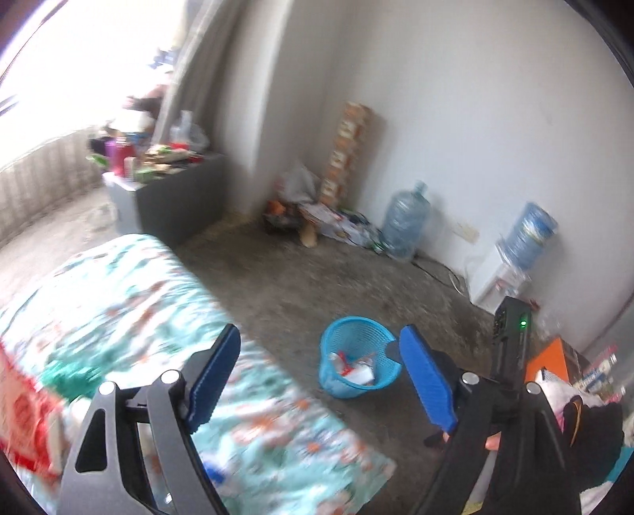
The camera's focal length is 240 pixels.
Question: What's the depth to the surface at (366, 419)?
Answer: 0.72 meters

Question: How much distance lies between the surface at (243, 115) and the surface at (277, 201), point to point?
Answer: 0.56 meters

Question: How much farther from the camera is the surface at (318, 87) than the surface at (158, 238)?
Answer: 0.30 meters

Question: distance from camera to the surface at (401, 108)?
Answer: 1.21 meters

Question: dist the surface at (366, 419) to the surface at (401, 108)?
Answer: 1.63 meters

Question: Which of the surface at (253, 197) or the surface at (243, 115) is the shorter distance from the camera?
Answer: the surface at (243, 115)

